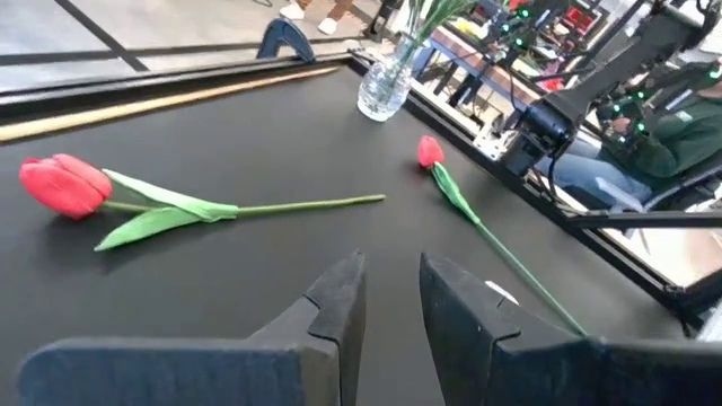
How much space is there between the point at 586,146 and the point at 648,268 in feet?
3.954

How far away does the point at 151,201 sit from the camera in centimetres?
27.7

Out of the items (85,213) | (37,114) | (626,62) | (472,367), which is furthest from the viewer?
(626,62)

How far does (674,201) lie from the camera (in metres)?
1.672

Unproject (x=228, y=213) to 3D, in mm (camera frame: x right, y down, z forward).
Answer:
(-114, 6, 308)

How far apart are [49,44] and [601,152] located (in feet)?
8.382

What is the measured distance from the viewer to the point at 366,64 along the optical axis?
699mm

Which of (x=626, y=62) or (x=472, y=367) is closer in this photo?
(x=472, y=367)

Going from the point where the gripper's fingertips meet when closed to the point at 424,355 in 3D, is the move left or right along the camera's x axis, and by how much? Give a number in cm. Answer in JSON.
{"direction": "right", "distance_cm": 4.2}

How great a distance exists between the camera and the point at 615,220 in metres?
0.598

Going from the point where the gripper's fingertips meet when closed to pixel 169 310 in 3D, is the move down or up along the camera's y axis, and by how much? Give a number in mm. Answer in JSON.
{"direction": "down", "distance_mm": 49}

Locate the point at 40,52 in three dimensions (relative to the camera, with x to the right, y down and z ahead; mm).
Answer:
(-1423, -677, 1594)

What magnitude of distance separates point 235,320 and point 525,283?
35.4cm

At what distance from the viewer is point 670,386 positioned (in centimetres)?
3.6

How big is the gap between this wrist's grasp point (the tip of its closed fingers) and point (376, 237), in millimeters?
276

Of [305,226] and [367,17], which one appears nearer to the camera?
[305,226]

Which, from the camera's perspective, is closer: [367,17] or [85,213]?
[85,213]

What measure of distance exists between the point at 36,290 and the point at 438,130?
1.964ft

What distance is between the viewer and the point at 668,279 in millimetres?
634

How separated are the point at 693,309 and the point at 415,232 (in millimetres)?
515

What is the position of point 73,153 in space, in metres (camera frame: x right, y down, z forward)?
(-0.228, -0.041, 0.284)

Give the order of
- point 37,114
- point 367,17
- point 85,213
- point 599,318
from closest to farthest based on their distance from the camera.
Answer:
point 85,213 < point 37,114 < point 599,318 < point 367,17

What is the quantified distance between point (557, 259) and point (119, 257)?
0.541m

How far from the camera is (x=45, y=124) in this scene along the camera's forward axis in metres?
0.288

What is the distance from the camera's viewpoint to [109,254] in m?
0.243

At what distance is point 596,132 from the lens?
1621 mm

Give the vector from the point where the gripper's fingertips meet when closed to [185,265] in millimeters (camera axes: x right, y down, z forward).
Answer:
(-139, 24, 153)
